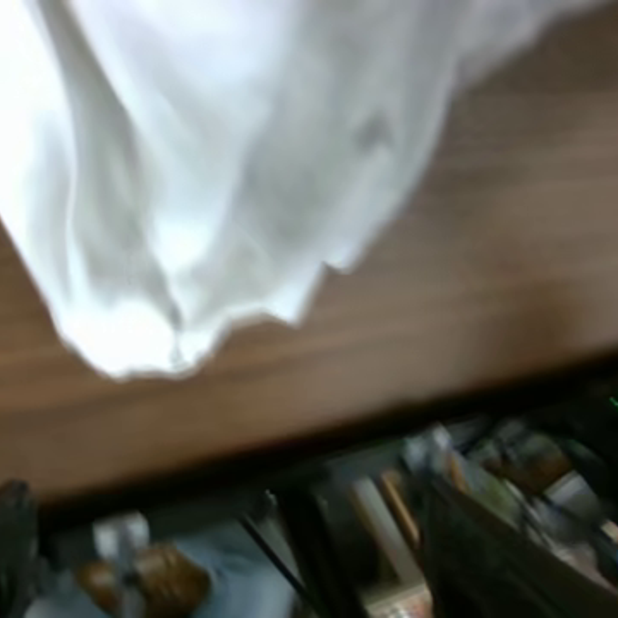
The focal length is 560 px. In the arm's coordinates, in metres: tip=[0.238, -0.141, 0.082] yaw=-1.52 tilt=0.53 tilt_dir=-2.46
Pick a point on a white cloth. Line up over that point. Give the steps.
White cloth: at (199, 134)
Where the gripper would land: (115, 176)
Error right in the image ≈ 0.024 m
Error up in the image ≈ 0.009 m
Image right, in the arm's axes = (cos(yaw), sin(yaw)) = (cos(-1.52), sin(-1.52)) = (0.051, -0.999)
Image up, in the arm's axes = (-sin(yaw), cos(yaw)) = (0.999, 0.051)
Move = error right × image right + error up × image up = 0.024 × (0.051, -0.999) + 0.009 × (0.999, 0.051) = (0.010, -0.024) m
New position = tip + move = (0.238, -0.141) + (0.010, -0.024) = (0.248, -0.165) m
Distance to move = √(0.010² + (-0.024)²) = 0.026 m
Lined up already (within 0.02 m)? 0.026 ≥ 0.02, so no
